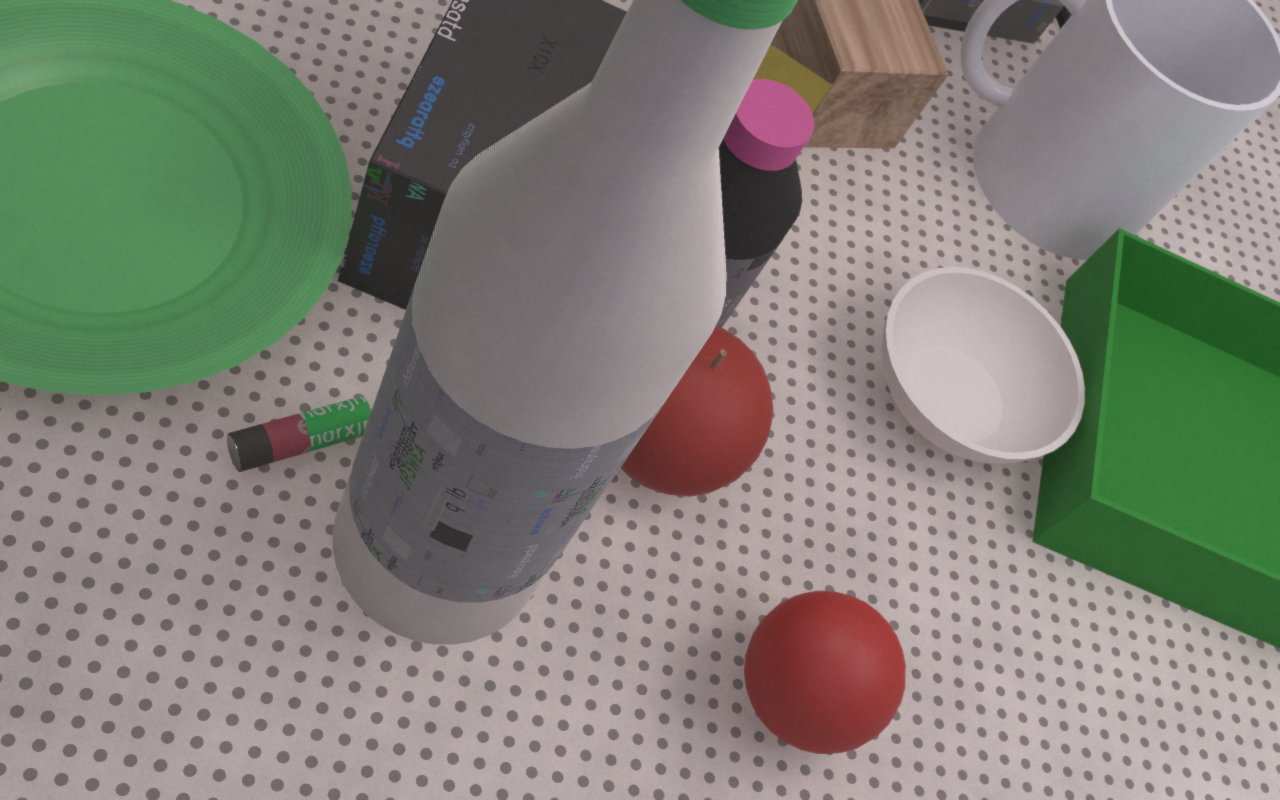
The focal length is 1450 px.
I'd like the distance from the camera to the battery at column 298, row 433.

50.9 cm

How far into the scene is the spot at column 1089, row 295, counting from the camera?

65.6 cm

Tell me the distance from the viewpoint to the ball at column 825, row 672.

48.5 cm

